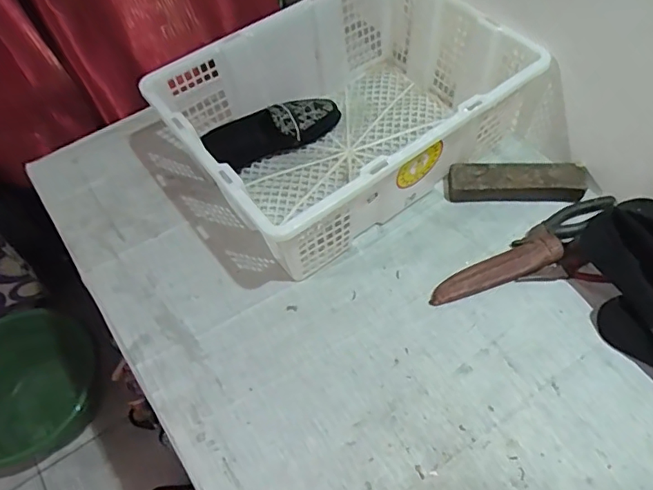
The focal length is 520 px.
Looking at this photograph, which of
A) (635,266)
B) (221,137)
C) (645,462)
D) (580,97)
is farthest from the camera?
(221,137)

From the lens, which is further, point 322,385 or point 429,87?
point 429,87

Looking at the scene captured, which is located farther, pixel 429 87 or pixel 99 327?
pixel 99 327

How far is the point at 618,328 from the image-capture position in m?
0.625

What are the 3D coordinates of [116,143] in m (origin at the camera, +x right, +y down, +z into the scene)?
(-0.344, -0.166, 0.876)

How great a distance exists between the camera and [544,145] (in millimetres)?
805

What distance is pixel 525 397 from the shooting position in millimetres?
612

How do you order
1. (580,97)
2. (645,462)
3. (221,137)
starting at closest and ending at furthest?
(645,462) → (580,97) → (221,137)

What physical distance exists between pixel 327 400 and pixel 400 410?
0.089 meters

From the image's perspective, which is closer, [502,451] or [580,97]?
[502,451]

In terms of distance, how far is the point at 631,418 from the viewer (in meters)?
0.583

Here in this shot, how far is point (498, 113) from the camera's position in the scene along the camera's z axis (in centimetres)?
80.5

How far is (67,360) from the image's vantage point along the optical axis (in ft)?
4.574

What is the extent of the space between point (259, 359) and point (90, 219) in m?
0.334

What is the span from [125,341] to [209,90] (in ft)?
1.299

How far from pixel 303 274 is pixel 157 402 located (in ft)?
0.795

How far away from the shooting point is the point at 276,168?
0.840 meters

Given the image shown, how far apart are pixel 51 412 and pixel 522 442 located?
1.265 metres

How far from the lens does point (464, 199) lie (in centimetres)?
78.1

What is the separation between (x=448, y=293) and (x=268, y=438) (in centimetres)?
29.5

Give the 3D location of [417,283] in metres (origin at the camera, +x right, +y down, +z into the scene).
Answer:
(0.125, 0.053, 0.710)

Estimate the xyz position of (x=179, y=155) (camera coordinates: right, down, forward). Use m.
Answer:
(-0.239, -0.145, 0.867)

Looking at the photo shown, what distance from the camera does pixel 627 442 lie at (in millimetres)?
572
